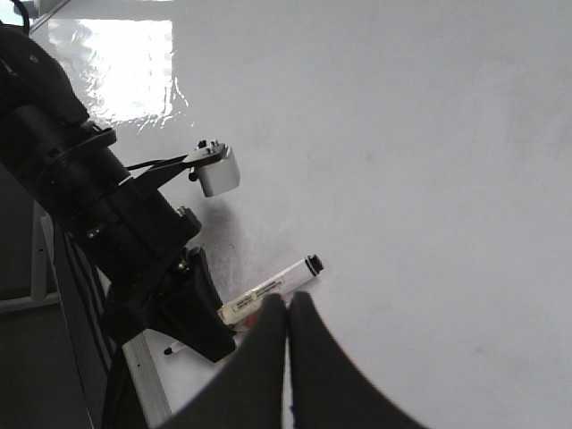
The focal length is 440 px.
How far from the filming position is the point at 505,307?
0.271 metres

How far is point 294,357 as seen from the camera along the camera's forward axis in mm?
82

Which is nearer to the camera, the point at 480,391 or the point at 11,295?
the point at 480,391

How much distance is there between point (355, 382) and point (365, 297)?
246 millimetres

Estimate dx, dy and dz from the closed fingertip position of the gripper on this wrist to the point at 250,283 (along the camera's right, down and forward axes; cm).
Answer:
(-3.2, 3.2, 23.8)

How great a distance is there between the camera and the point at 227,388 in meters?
0.071

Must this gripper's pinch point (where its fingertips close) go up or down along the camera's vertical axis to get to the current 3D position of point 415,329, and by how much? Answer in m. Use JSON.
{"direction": "down", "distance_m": 0.049}

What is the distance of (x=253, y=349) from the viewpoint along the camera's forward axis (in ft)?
0.275

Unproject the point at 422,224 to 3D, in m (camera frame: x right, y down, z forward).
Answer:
(0.096, 0.014, 0.317)

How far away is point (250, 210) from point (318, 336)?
1.004 feet

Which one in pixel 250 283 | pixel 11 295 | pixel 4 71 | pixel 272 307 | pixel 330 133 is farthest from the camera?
pixel 11 295

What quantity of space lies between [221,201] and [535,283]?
0.852ft

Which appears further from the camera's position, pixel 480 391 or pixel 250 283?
pixel 250 283

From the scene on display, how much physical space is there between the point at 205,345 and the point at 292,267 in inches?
3.41

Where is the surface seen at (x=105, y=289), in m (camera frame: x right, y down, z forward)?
(-0.169, 0.077, 0.406)

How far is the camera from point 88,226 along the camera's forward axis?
0.899 feet

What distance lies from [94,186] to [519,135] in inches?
11.47

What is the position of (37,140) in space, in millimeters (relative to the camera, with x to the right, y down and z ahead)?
(-149, -38, 262)

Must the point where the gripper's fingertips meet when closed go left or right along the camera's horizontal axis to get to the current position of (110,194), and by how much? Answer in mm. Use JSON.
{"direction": "left", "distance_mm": 113}

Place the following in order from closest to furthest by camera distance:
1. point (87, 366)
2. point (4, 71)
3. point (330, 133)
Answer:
1. point (4, 71)
2. point (330, 133)
3. point (87, 366)

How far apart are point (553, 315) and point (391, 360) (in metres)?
0.100

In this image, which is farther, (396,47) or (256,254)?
(396,47)

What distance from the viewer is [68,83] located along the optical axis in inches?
11.15

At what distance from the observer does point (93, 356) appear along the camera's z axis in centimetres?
63.5

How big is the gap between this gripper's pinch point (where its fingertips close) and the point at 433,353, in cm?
19.3

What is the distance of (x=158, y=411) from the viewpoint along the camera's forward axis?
13.08 inches

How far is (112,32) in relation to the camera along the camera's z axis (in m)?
0.637
